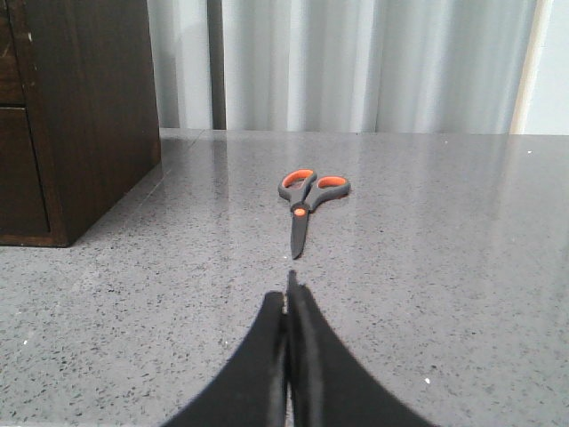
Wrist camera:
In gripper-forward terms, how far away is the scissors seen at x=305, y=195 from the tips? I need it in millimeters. 341 mm from the fingertips.
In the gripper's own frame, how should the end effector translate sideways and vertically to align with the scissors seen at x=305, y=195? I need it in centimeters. Aligning the claw with the scissors seen at x=305, y=195 in the end effector's frame takes 2.0 cm to the right and 8.4 cm down.
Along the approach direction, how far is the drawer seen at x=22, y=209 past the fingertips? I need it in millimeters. 217 mm forward.
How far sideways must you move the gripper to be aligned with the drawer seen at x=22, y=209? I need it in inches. Probably 8.0 in to the left.
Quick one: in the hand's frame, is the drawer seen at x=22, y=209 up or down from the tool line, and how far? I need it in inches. The TCP, moving up or down in the gripper's frame to center on the drawer seen at x=22, y=209, needs to go 2.1 in down.
